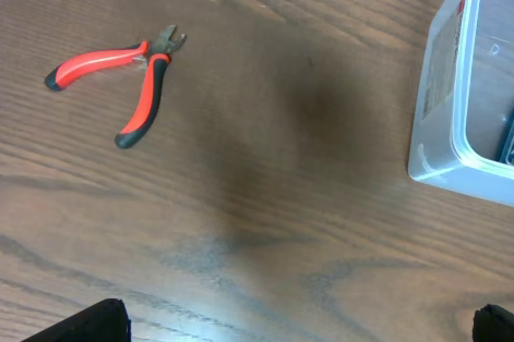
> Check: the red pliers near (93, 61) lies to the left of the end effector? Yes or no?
yes
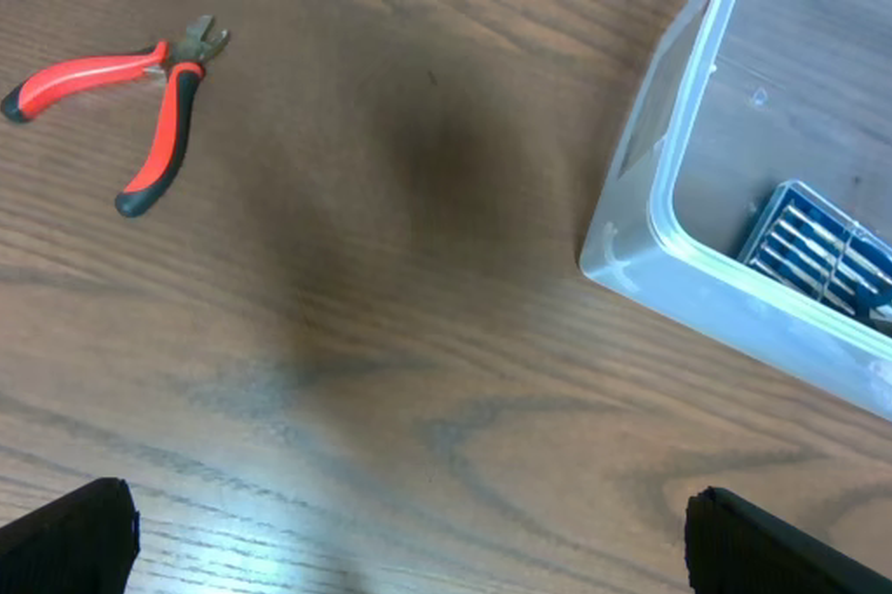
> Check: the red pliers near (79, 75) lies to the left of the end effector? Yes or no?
yes
